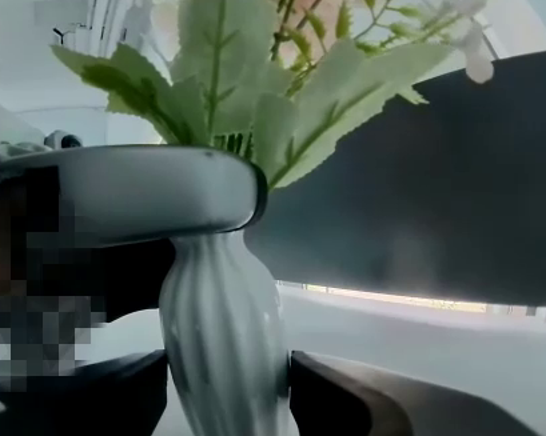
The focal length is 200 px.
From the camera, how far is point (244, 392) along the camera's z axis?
56 mm

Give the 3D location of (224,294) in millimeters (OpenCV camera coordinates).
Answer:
(-16, 26, 63)

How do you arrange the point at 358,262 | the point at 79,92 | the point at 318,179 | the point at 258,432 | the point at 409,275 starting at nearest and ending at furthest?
the point at 258,432, the point at 409,275, the point at 358,262, the point at 318,179, the point at 79,92

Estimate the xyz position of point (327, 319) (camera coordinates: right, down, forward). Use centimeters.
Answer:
(7.2, 12.2, 23.0)

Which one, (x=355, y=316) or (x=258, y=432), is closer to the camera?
(x=258, y=432)

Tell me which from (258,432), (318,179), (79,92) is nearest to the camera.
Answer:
(258,432)

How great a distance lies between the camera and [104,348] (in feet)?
0.527

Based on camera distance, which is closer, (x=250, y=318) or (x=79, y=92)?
(x=250, y=318)

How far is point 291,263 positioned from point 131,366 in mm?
307

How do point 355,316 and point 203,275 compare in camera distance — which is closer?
point 203,275

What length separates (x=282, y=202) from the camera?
34.7cm

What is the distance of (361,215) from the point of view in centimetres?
25.4

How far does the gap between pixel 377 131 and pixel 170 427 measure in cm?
33.7

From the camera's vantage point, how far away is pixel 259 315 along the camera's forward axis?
0.217 feet

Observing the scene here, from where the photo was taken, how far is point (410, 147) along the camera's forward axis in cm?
20.6

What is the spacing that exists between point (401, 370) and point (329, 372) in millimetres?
124

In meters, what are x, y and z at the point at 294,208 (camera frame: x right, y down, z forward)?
(0.034, -0.015, 0.329)

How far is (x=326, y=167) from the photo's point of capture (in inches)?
11.14

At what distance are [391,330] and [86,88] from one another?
2.626 metres

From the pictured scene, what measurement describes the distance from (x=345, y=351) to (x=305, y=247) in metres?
0.176

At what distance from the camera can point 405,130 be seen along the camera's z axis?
207 millimetres

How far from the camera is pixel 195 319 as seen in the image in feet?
0.193
